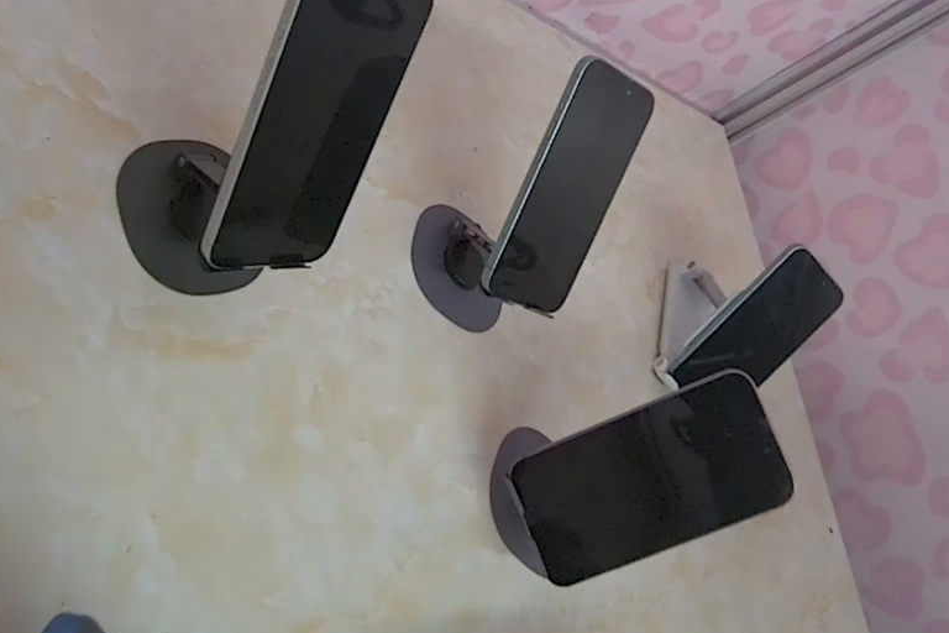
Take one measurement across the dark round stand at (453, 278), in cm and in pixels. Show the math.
Actual span ≈ 8.4 cm
Edge pixels: (431, 207), (471, 332)
Span in pixels = sqrt((471 - 431)^2 + (332 - 207)^2) = 131 px
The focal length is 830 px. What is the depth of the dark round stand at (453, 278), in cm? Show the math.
Depth = focal length * actual span / span in pixels = 830 * 8.4 / 131 = 53.2 cm
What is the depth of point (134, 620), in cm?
34.3
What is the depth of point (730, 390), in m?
0.450
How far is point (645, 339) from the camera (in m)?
0.695
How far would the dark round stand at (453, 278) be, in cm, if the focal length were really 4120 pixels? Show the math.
Depth = focal length * actual span / span in pixels = 4120 * 8.4 / 131 = 264.2 cm
